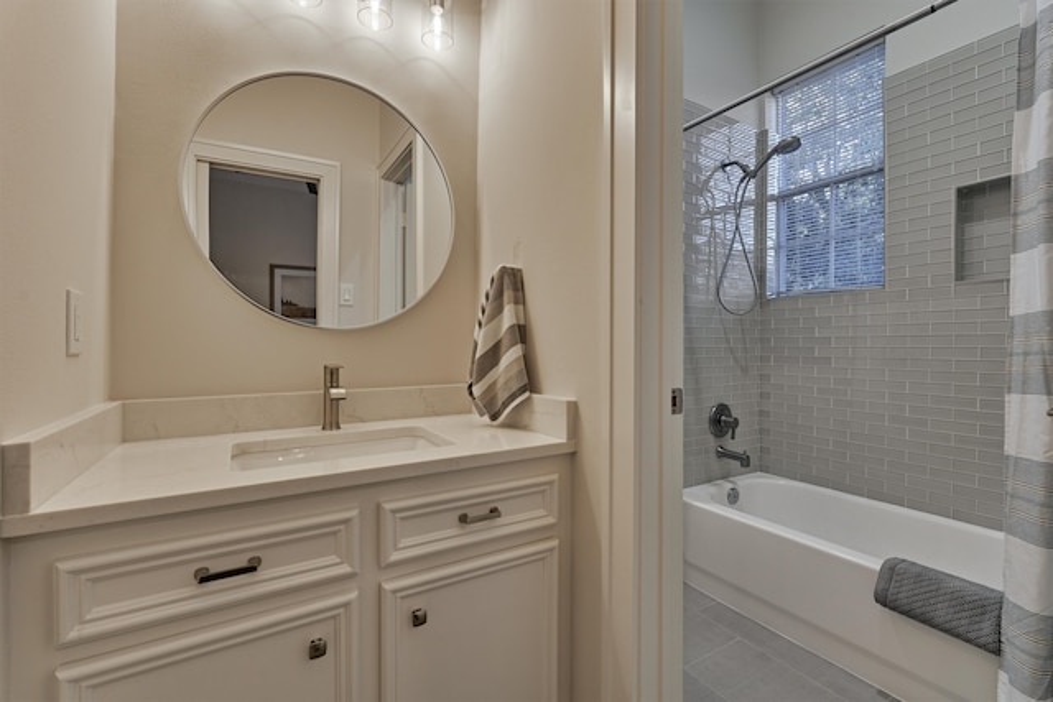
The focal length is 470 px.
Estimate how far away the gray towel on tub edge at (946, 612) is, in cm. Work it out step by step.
Edge pixels: (877, 572), (1001, 625)
Actual size ≈ 36.8 cm
Size in the image = sqrt((1001 - 877)^2 + (625 - 572)^2) = 135 px
Distance from the camera = focal length * actual size / size in the image = 470 * 36.8 / 135 = 128.1 cm
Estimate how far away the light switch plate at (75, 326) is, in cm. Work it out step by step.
Edge pixels: (74, 289), (73, 357)
Actual size ≈ 13.4 cm
Size in the image = sqrt((74 - 73)^2 + (357 - 289)^2) = 68 px
Distance from the camera = focal length * actual size / size in the image = 470 * 13.4 / 68 = 92.6 cm
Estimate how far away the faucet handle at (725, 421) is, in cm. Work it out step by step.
Edge pixels: (721, 402), (721, 439)
Actual size ≈ 18.7 cm
Size in the image = 439 - 402 = 37 px
Distance from the camera = focal length * actual size / size in the image = 470 * 18.7 / 37 = 237.5 cm
